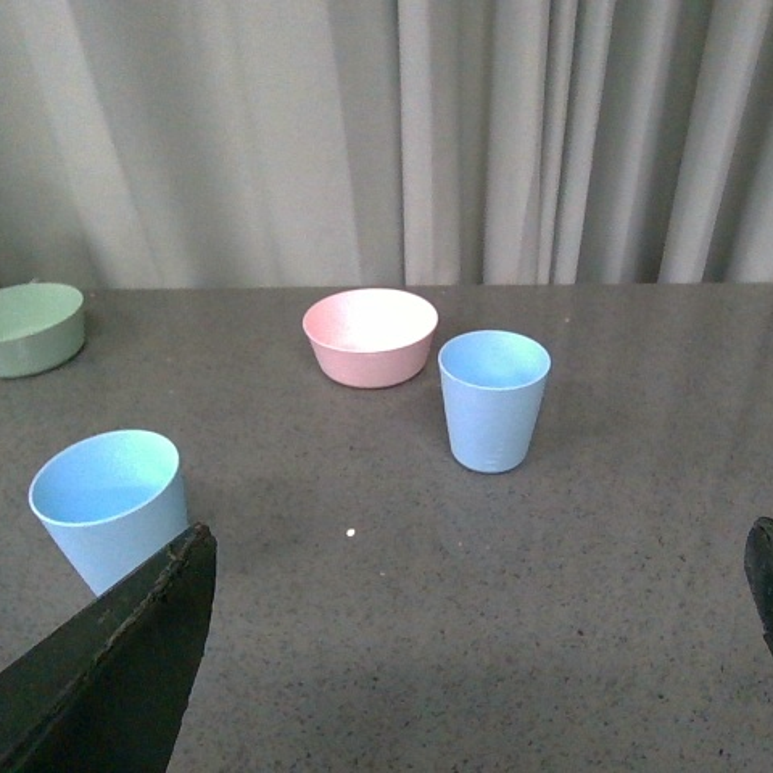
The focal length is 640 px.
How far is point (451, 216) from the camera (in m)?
0.697
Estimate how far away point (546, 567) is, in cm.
39.5
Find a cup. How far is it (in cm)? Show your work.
Location: (495, 371)
Edge pixels: (494, 330), (494, 472)
Span in the image = 472 − 330 = 142 px
Physical span ≈ 10.5 cm
Depth = focal length × physical span / span in the image = 640 × 10.5 / 142 = 47.3 cm
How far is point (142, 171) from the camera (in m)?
0.674
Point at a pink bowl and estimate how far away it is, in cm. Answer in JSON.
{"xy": [369, 334], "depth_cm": 63.1}
